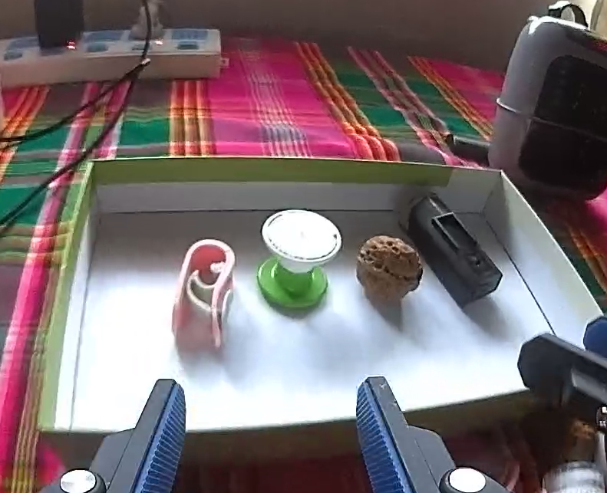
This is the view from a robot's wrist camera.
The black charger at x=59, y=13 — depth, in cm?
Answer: 34.7 cm.
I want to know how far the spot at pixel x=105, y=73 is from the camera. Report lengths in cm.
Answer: 36.9 cm.
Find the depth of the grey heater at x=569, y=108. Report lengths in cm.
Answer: 28.5 cm.
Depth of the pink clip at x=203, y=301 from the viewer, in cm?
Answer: 19.7 cm.
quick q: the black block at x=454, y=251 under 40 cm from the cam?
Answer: Yes.
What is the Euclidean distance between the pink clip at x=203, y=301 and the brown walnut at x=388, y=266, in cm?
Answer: 8.5 cm.
